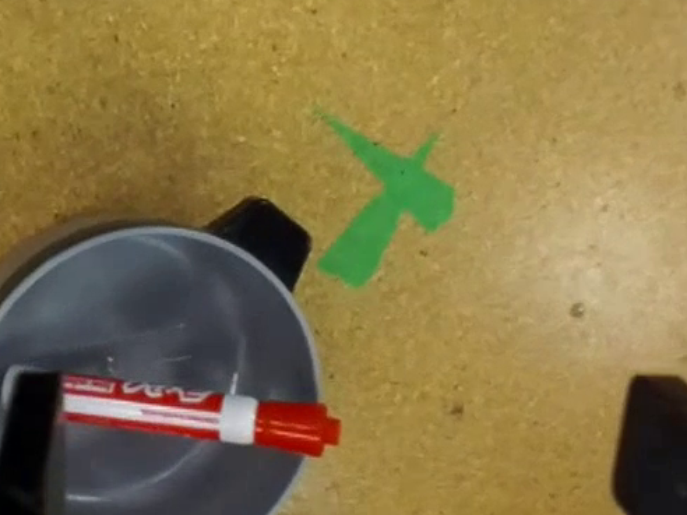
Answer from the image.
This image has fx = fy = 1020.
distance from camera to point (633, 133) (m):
0.48
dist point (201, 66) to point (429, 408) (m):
0.18
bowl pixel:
(144, 302)
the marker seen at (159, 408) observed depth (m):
0.34
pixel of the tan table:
(550, 141)
